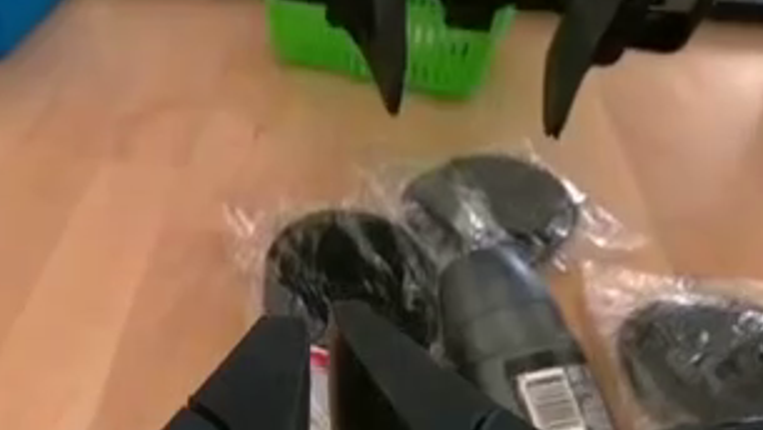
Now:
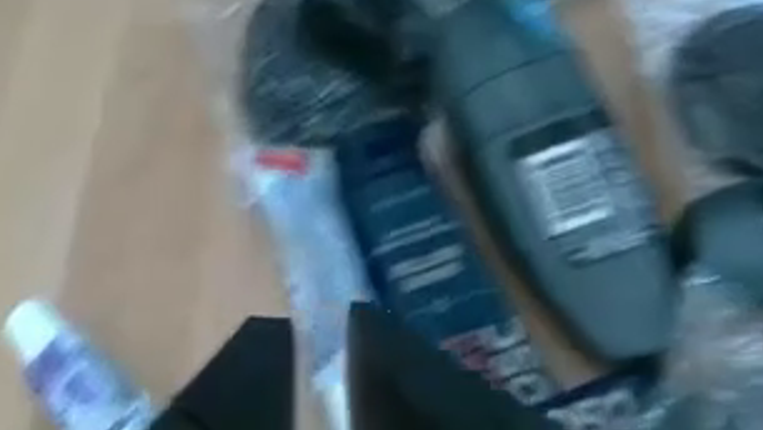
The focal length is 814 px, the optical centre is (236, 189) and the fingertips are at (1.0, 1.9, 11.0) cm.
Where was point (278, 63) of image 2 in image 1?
[300, 277]
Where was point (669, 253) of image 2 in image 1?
out of view
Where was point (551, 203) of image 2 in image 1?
[540, 414]
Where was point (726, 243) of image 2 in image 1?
out of view
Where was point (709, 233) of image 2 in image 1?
out of view
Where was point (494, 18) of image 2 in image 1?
[491, 265]
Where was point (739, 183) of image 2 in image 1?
[681, 425]
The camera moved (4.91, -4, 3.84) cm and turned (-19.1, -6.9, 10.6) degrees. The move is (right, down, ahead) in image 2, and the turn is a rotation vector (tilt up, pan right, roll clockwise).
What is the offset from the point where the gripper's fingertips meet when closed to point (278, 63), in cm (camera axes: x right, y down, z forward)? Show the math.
In image 1: (300, 277)
Lens distortion: small
Corrected for the turn = (300, 277) rotated by (19.1, 6.9, -10.6) degrees = (393, -21)
Parallax in x = 393 - 278 = 115 px
Pixels from centre = 393 - 236 = 157 px
Depth = (focal length × move right - pixels from centre × move ahead) / parallax = (814 × 4.91 - 157 × 3.84) / 115 = (3996.74 - 602.88) / 115 = 3393.86 / 115 = 29.5 cm
Right of the camera = (x - centre x) × depth / focal length = (278 - 236) × 29.5 / 814 = 1.5 cm
Down from the camera = (y - centre y) × depth / focal length = (63 - 189) × 29.5 / 814 = -4.6 cm
Offset = (right, down, depth) - fingertips = (1.5, -4.6, 29.5) - (1.0, 1.9, 11.0) = (0.5, -6.5, 18.5) cm
Between the fingers? no
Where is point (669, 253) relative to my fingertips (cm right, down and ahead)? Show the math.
In image 1: out of view, so can't triangulate
Depth by eye ≈ 21.7 cm
Right of the camera = (x - centre x) × depth / focal length = (669 - 236) × 21.7 / 814 = 11.5 cm
Down from the camera = (y - centre y) × depth / focal length = (253 - 189) × 21.7 / 814 = 1.7 cm
Offset = (right, down, depth) - fingertips = (11.5, 1.7, 21.7) - (1.0, 1.9, 11.0) = (10.5, -0.2, 10.7) cm
Between the fingers? no
